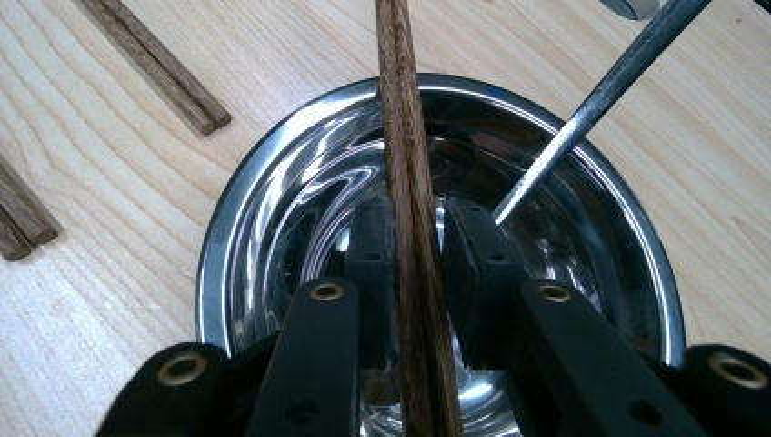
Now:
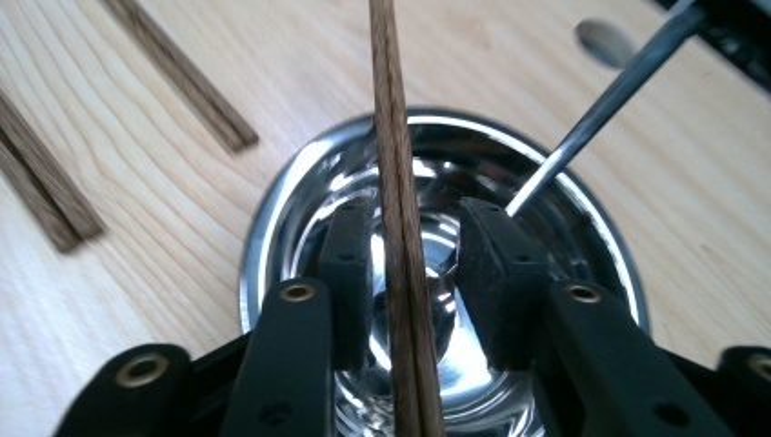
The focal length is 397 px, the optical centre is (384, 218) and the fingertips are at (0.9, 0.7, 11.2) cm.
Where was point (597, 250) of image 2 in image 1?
[617, 231]
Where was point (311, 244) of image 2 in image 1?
[290, 231]
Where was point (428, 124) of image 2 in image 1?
[423, 94]
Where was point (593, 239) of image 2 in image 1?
[613, 219]
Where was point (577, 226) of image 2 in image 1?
[594, 205]
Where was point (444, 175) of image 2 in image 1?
[442, 152]
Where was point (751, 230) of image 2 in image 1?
out of view
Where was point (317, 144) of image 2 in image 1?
[298, 120]
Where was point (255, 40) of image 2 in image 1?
[223, 4]
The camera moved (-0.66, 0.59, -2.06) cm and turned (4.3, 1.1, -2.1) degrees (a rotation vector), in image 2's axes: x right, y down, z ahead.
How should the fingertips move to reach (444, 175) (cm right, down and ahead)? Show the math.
In image 1: (442, 152)
Lens distortion: small
Corrected for the turn = (442, 152) rotated by (-4.3, -1.1, 2.1) degrees = (436, 184)
Parallax in y = 184 - 175 = 9 px, too small to triangulate
Depth: about 16.6 cm
Right of the camera = (x - centre x) * depth / focal length = (444 - 384) * 16.6 / 397 = 2.5 cm
Down from the camera = (y - centre y) * depth / focal length = (175 - 218) * 16.6 / 397 = -1.8 cm
Offset = (right, down, depth) - fingertips = (2.5, -1.8, 16.6) - (0.9, 0.7, 11.2) = (1.6, -2.5, 5.4) cm
Between the fingers? no
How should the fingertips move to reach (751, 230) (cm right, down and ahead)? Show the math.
In image 1: out of view, so can't triangulate
Depth: about 24.1 cm
Right of the camera: about 22.5 cm
Down from the camera: about 0.7 cm
Offset = (right, down, depth) - fingertips = (22.5, 0.7, 24.1) - (0.9, 0.7, 11.2) = (21.6, 0.0, 12.9) cm
Between the fingers? no
